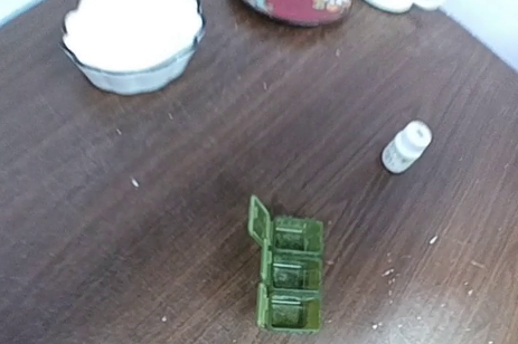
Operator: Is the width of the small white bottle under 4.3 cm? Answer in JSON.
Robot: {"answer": true}
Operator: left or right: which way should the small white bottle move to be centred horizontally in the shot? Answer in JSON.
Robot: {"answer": "left"}
